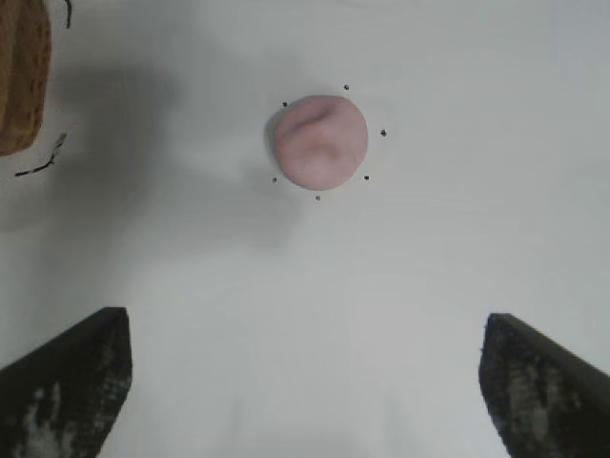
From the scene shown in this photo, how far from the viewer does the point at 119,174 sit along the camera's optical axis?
36.7 centimetres

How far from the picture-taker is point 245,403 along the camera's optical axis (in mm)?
336

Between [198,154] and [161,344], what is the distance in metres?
0.140

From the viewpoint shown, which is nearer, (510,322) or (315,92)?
(510,322)

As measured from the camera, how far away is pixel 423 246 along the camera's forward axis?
347 millimetres

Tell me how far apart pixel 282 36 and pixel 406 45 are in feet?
0.311

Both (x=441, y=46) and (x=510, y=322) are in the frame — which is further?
(x=441, y=46)

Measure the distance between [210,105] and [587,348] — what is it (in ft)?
1.039

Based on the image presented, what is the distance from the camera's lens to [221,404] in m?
0.337

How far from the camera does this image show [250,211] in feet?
1.173

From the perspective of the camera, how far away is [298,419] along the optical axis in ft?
1.092

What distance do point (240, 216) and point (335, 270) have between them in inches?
3.15

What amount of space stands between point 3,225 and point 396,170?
0.959ft

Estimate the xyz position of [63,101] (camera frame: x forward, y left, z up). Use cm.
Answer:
(37.8, 18.8, 9.0)

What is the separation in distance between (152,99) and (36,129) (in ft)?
0.285

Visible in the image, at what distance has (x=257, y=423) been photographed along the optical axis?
1.095ft

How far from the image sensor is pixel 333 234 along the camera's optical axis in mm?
351

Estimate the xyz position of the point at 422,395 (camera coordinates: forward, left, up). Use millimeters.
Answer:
(331, -77, -119)

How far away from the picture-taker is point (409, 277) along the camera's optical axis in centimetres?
34.4

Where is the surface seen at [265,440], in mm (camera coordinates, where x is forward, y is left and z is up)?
(332, 29, -150)
